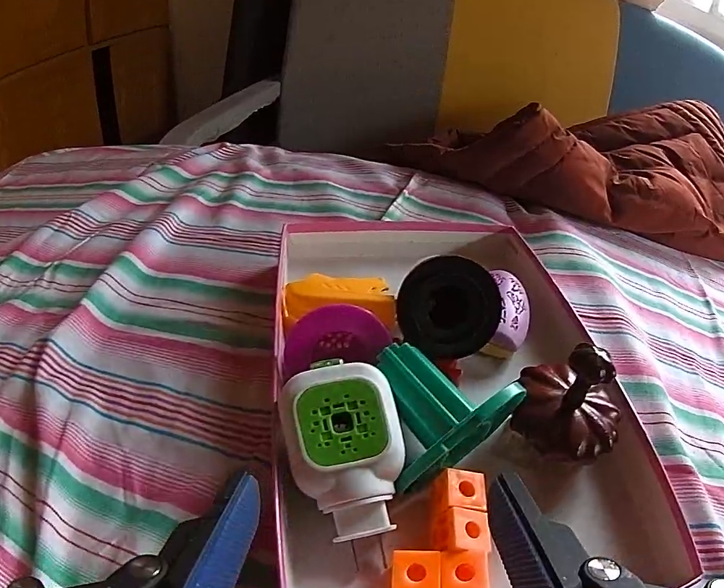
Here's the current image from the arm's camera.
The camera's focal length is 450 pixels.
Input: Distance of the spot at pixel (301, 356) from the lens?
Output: Roughly 22.6 centimetres from the viewpoint.
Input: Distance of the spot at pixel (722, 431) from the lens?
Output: Roughly 23.6 centimetres from the viewpoint.
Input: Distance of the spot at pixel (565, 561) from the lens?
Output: Roughly 6.9 centimetres from the viewpoint.
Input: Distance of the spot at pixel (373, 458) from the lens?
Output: Roughly 17.1 centimetres from the viewpoint.
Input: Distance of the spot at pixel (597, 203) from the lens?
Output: Roughly 43.3 centimetres from the viewpoint.
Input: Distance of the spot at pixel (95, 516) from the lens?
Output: Roughly 17.5 centimetres from the viewpoint.
